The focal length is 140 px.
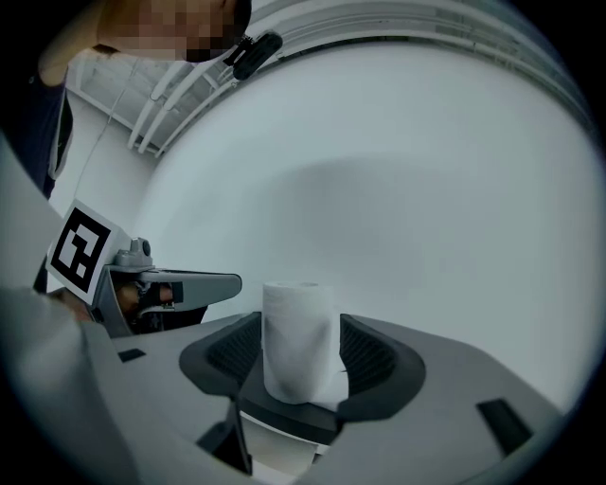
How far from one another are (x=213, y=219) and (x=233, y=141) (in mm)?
326

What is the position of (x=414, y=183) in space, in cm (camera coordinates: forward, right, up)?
(19.3, 18.5, 9.9)

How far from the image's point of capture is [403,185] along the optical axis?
0.652ft

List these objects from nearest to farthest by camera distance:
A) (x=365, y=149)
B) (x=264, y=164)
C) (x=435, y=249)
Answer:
(x=435, y=249) < (x=365, y=149) < (x=264, y=164)

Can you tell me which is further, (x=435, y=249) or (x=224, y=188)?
(x=224, y=188)

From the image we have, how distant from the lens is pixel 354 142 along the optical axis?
0.813ft

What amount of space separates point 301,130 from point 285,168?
0.422 ft

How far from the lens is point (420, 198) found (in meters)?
0.186

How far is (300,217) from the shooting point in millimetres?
254

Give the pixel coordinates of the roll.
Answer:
(300, 340)

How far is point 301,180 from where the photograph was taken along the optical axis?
0.891 ft

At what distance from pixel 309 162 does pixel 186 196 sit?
548 mm

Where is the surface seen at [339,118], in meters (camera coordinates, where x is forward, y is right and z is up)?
(0.278, 0.089, 0.301)

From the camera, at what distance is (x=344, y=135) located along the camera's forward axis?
260 mm

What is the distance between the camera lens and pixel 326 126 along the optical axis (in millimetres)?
286

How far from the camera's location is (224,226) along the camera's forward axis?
0.330 metres

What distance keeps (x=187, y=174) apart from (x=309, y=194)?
69.4 cm

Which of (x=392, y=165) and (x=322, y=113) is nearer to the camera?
(x=392, y=165)
